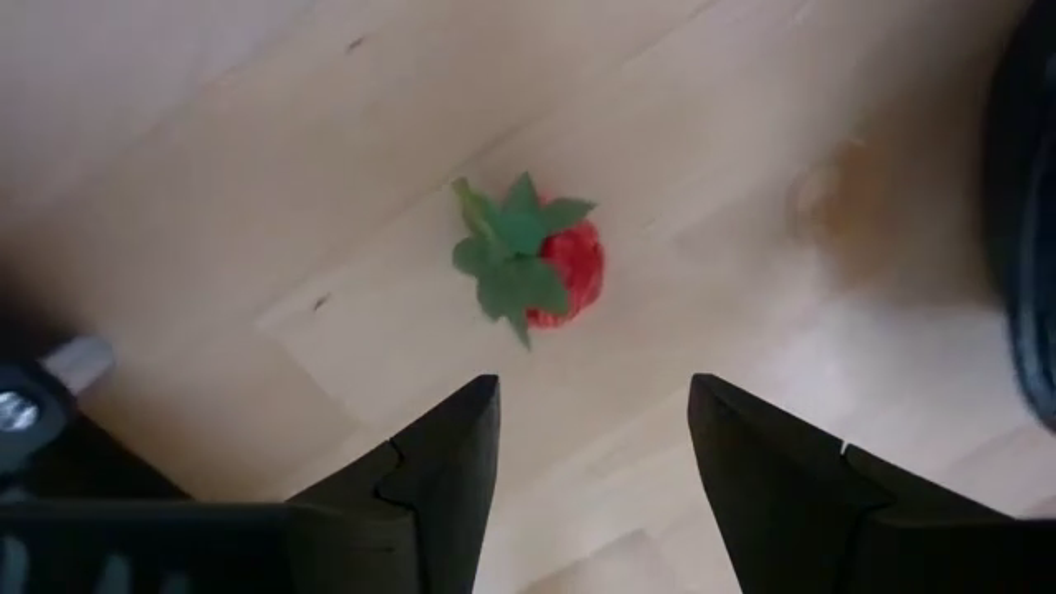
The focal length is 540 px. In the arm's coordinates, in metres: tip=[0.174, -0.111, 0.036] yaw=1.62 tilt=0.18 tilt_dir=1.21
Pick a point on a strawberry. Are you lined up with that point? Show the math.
Strawberry: at (545, 271)
Going straight down, the gripper lands at: (540, 301)
Gap right in the picture ≈ -0.005 m
Gap up in the picture ≈ 0.022 m
Picture right, in the arm's axes = (cos(yaw), sin(yaw)) = (cos(1.62), sin(1.62)) = (-0.049, 0.999)
Picture up, in the arm's axes = (-sin(yaw), cos(yaw)) = (-0.999, -0.049)
Move = gap right × picture right + gap up × picture up = -0.005 × (-0.049, 0.999) + 0.022 × (-0.999, -0.049) = (-0.022, -0.006) m
Target = tip + move = (0.174, -0.111) + (-0.022, -0.006) = (0.152, -0.117) m
Distance to move = √((-0.022)² + (-0.006)²) = 0.023 m
Lined up (within 0.02 m)? 0.023 ≥ 0.02, so no
